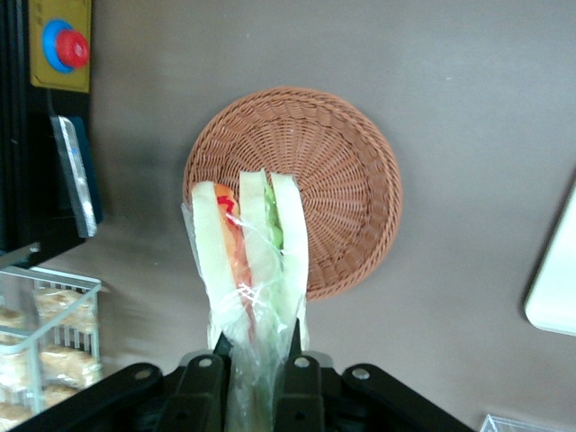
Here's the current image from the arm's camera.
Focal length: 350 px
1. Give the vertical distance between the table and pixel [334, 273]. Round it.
4 centimetres
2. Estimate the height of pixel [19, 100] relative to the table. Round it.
14 centimetres
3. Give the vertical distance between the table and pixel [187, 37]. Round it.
0 centimetres
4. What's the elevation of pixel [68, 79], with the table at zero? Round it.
6 centimetres
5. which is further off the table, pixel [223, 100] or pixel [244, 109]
pixel [244, 109]
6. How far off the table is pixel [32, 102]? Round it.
12 centimetres
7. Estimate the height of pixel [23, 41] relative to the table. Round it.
13 centimetres
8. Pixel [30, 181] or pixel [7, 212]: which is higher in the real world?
pixel [7, 212]
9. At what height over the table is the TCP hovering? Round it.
36 centimetres
